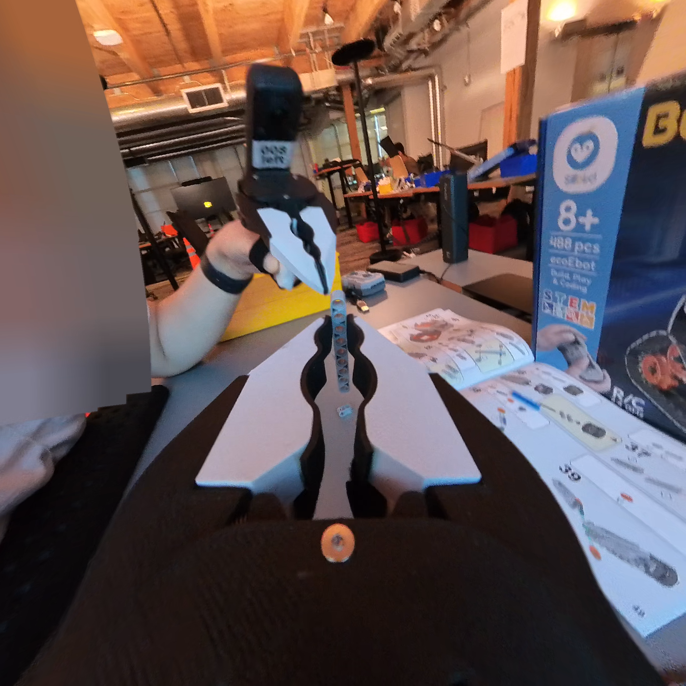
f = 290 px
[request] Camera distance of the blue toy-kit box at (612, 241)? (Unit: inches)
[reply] 7.6 in
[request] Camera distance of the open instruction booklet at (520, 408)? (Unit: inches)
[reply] 10.1 in
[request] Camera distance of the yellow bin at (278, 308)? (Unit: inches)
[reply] 21.6 in
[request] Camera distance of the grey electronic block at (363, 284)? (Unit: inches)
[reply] 22.5 in
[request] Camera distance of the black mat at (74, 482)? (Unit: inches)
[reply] 11.0 in
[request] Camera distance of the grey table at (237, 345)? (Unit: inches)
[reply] 21.1 in
